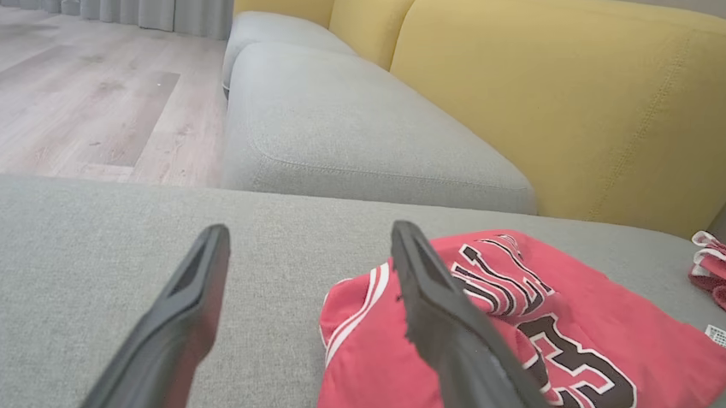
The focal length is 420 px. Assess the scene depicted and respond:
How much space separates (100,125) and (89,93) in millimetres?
384

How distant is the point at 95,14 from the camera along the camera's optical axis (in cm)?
309.0

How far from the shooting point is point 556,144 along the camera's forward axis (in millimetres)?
860

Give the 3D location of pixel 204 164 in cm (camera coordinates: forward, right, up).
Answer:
(130.6, -51.3, 12.8)

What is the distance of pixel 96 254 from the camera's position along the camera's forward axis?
11.51 inches

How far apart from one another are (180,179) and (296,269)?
3.232 feet

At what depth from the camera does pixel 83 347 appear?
0.727 ft

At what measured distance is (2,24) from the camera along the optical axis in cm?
234.8

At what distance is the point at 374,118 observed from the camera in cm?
84.3

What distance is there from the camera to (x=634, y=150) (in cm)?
74.5

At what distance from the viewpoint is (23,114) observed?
1305 mm

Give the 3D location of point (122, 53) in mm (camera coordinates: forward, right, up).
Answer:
(2348, -1453, 919)

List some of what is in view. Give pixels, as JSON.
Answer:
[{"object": "garment", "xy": [530, 334]}]

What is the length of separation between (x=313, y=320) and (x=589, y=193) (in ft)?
2.23

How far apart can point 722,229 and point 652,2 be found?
1.871 feet

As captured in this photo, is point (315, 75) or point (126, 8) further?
point (126, 8)

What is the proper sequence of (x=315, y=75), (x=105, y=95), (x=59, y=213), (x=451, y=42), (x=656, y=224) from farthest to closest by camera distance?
(x=105, y=95) → (x=451, y=42) → (x=315, y=75) → (x=656, y=224) → (x=59, y=213)

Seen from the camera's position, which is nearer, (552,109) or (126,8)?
(552,109)
